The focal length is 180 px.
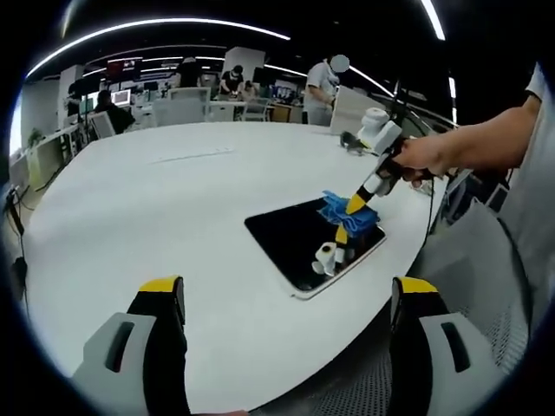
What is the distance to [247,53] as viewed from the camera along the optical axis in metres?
3.629

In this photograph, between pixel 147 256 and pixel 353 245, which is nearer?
pixel 147 256

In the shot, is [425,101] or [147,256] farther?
[425,101]

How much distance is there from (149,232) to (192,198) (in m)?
0.123

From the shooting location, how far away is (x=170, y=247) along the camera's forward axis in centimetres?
22.9

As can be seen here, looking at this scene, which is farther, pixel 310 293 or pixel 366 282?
pixel 366 282

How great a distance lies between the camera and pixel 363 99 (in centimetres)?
119.4

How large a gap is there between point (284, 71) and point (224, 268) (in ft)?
17.805

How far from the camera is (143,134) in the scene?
736mm

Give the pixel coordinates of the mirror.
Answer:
(303, 243)

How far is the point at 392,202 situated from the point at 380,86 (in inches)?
216.10

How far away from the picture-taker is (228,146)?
0.642 meters

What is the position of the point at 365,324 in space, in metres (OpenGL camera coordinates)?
(0.099, -0.148, -0.179)

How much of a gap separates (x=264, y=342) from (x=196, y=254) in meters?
0.151

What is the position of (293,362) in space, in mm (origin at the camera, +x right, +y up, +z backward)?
(8, -159, -136)

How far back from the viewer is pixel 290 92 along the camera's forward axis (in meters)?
4.377

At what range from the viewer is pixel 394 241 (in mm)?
329

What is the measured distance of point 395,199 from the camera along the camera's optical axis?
0.503m
